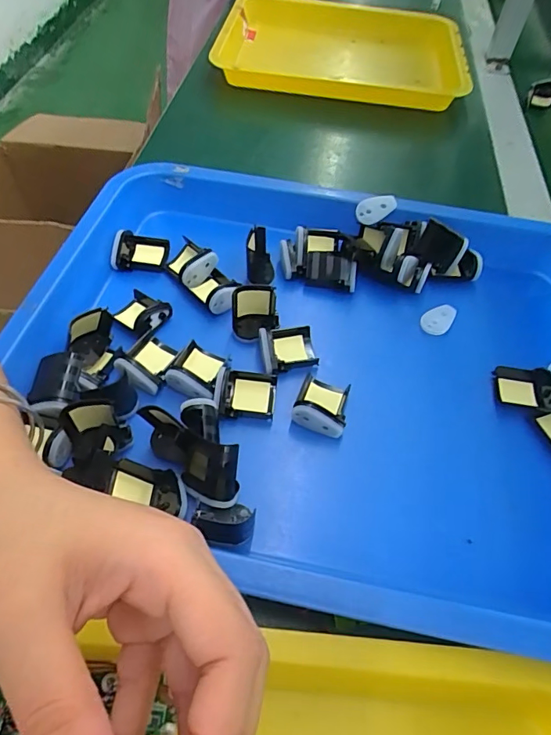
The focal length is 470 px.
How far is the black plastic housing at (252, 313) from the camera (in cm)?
35.0
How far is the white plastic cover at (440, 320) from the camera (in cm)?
37.6
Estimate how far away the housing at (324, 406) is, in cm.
32.3
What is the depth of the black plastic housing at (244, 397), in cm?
32.5
